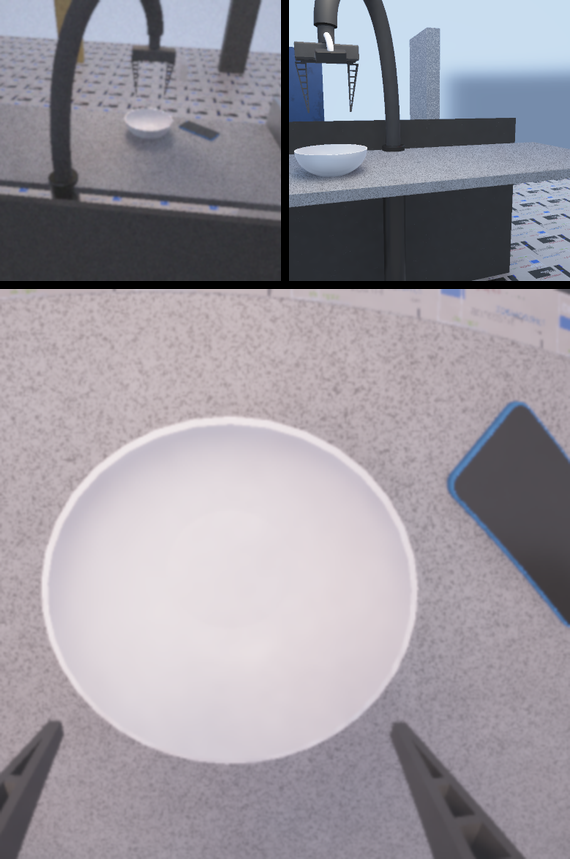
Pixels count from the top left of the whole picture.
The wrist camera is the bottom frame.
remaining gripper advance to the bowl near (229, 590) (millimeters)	160
